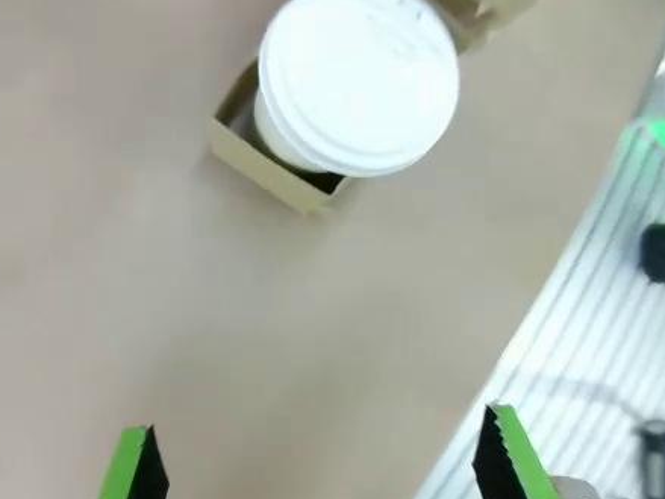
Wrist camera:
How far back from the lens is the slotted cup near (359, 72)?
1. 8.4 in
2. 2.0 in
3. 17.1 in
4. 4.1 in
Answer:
1
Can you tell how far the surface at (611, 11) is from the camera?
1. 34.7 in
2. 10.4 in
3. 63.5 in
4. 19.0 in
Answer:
4
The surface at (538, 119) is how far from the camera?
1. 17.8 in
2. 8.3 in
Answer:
1
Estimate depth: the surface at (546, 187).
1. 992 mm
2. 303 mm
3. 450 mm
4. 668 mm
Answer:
3
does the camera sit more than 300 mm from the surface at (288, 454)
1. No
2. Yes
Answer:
2
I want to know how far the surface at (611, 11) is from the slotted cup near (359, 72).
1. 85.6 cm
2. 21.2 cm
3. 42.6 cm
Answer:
3
